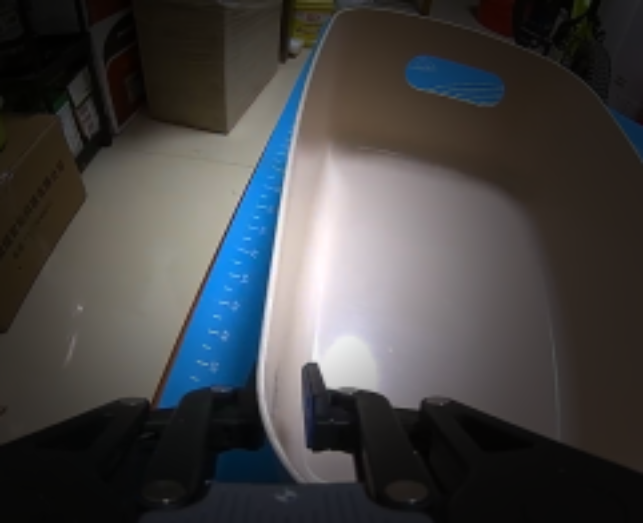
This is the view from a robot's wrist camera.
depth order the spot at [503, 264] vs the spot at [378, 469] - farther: spot at [503, 264]
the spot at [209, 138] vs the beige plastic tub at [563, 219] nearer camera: beige plastic tub at [563, 219]
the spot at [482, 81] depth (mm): 460
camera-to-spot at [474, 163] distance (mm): 335
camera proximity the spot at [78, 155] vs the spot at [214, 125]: spot at [78, 155]
